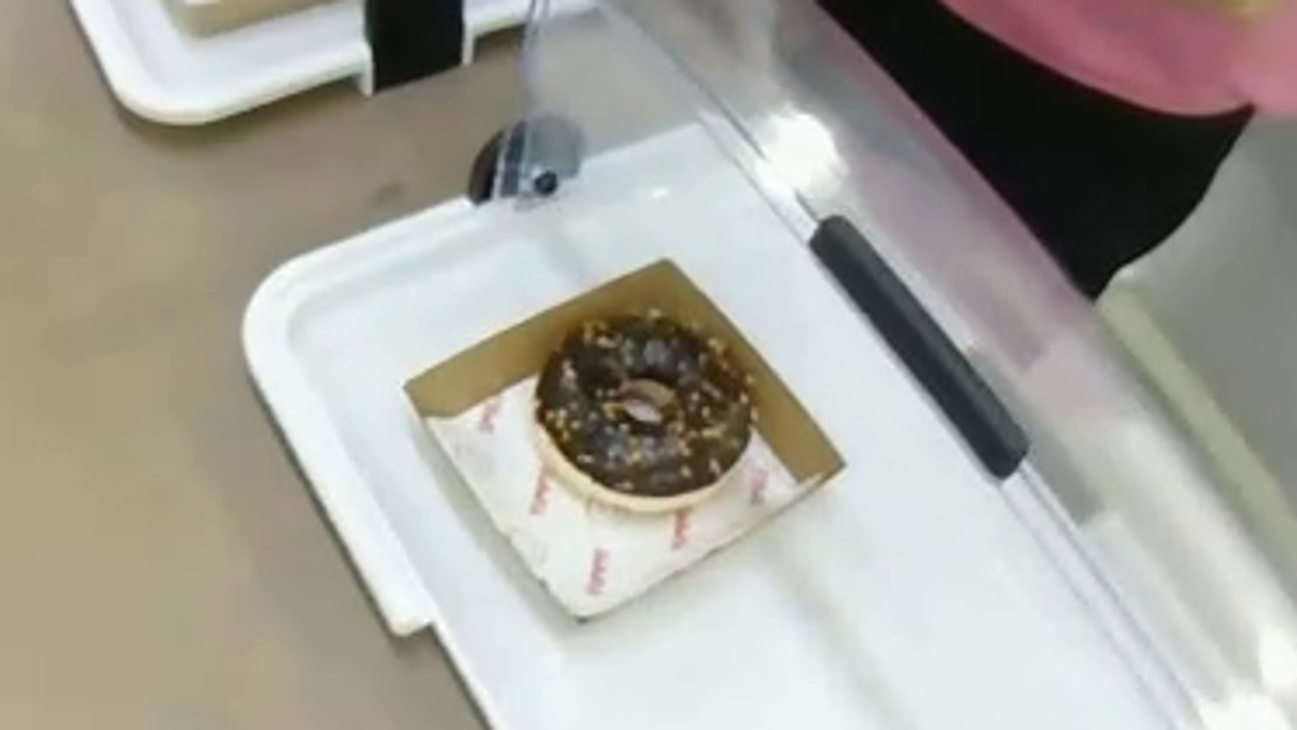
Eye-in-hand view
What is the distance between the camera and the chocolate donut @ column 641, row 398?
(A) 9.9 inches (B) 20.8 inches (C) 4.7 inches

(B)

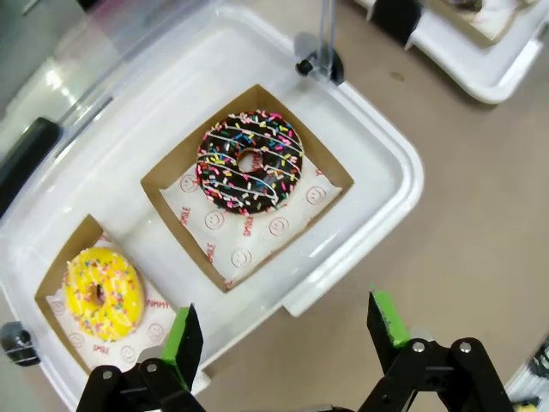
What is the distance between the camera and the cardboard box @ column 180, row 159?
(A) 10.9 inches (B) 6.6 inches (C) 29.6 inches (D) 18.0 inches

(A)

